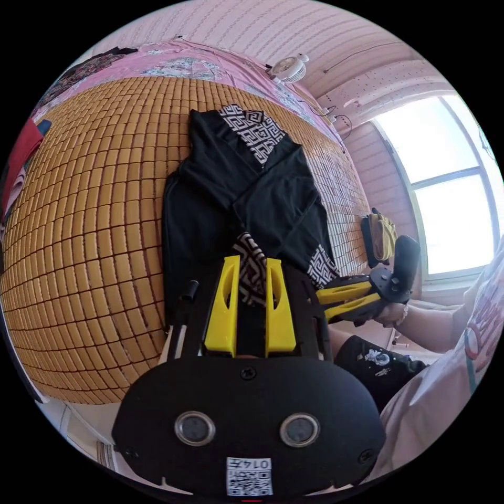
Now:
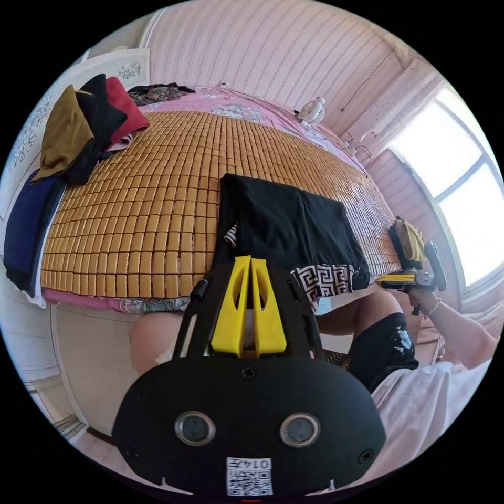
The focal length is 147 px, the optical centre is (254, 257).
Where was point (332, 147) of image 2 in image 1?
[308, 112]
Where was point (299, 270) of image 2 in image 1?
hidden
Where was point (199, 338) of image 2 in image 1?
on the gripper
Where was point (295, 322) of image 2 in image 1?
on the gripper
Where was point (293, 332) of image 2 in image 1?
on the gripper
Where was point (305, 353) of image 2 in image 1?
on the gripper
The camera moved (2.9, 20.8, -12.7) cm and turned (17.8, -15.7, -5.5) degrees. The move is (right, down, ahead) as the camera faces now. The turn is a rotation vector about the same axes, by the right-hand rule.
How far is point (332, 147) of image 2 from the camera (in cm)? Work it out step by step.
Same point in image 1: (308, 112)
Lens distortion: too large to triangulate
Depth ~ 91.6 cm
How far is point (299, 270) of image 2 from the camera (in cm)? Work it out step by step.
Same point in image 1: hidden, so can't triangulate
Depth ~ 31.9 cm
